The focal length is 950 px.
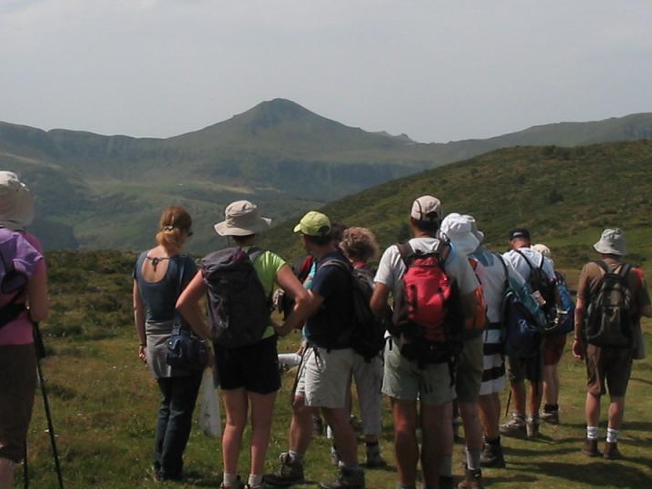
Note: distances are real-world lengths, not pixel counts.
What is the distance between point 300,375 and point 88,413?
345cm

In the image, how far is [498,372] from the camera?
8.62m

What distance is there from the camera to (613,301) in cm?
911

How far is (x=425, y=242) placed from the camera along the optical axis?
6946mm

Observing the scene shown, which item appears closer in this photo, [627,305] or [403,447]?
[403,447]

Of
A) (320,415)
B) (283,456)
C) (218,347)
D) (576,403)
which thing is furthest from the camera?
(576,403)

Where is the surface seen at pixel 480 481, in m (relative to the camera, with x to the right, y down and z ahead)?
(1.29, 1.97, 8.16)

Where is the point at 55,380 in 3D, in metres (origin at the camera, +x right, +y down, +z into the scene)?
(-3.52, 1.77, 12.39)

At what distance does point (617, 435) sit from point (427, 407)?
3.45 m

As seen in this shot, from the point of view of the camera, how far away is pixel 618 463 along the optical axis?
9631 mm

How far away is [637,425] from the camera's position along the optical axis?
11719 mm

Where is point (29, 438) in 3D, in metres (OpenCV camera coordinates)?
(-2.71, 1.77, 8.71)

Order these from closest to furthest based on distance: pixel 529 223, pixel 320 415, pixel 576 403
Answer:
pixel 320 415 < pixel 576 403 < pixel 529 223

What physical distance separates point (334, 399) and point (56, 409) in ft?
13.8

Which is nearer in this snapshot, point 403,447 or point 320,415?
point 403,447

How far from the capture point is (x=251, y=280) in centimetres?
683

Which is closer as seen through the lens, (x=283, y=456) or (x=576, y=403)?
(x=283, y=456)

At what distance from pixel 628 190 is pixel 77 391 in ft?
216

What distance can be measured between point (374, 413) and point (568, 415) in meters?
4.59

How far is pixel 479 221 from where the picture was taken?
72.9m

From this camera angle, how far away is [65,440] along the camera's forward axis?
8.73 metres

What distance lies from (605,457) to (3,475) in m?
6.15

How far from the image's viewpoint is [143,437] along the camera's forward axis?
950 centimetres
